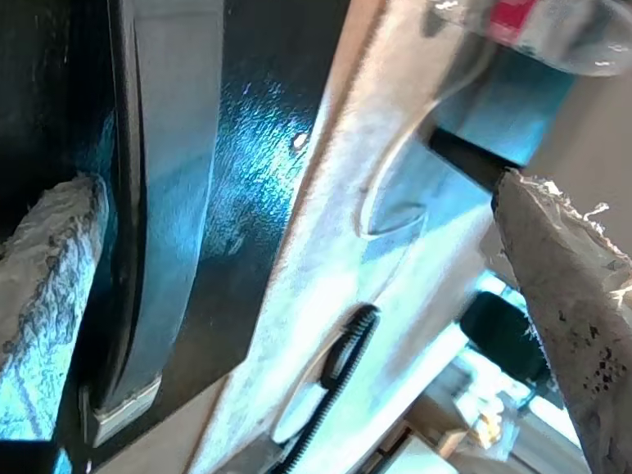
what is distance of point x=587, y=142 to the camera
(in millimeters) Roughly is fine. Digits only. -> 582
Determine the distance from point x=617, y=123 to point x=629, y=160. (in millimeters) Roughly is fine. Digits only. -> 40
What distance is point x=607, y=191 from the camera at? (in millimeters) Roughly is fine. Digits only. -> 584
